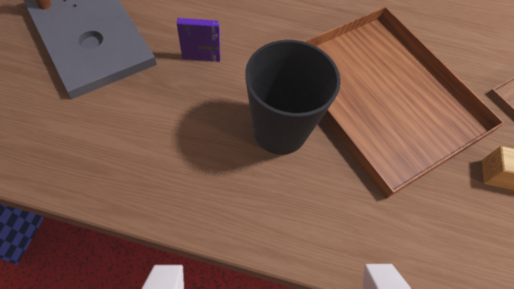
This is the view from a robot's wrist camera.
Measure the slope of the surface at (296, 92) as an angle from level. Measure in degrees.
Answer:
82°
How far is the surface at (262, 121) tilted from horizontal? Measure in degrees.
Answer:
82°
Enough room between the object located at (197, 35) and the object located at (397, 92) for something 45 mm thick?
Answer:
yes
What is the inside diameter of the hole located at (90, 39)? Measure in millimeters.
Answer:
28 mm
